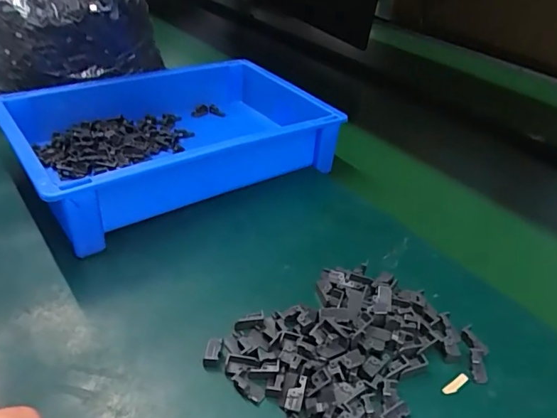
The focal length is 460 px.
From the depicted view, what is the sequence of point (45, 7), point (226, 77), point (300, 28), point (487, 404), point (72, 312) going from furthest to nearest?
point (300, 28)
point (226, 77)
point (45, 7)
point (72, 312)
point (487, 404)

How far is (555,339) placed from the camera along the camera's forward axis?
346mm

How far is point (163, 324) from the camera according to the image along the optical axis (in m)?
0.356

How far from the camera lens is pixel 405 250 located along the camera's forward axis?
0.422 metres

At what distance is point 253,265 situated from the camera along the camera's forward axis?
405mm

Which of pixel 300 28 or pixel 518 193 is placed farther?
pixel 300 28

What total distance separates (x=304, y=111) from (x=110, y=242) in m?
0.277

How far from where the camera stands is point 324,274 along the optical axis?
1.263 feet

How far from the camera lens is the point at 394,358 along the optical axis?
31.8 cm

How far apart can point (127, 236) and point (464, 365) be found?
290mm

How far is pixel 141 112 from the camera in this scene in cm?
53.4

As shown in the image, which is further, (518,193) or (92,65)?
(518,193)

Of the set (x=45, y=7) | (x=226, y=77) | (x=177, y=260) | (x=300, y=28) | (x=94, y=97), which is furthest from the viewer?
(x=300, y=28)

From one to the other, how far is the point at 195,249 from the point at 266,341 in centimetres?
12.2

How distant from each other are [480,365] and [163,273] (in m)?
0.256

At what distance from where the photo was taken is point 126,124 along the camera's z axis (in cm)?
51.9

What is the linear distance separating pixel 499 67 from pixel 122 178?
2.594 ft

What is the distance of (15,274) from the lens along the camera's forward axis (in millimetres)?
371

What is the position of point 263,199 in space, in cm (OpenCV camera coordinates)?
(-1.4, -1.0, 46.6)

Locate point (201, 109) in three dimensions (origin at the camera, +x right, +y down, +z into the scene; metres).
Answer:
(-0.095, -0.123, 0.579)

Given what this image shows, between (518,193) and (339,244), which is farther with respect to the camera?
(518,193)

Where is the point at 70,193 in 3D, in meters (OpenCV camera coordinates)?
(-0.153, -0.012, 0.348)

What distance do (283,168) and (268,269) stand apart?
13.2 cm
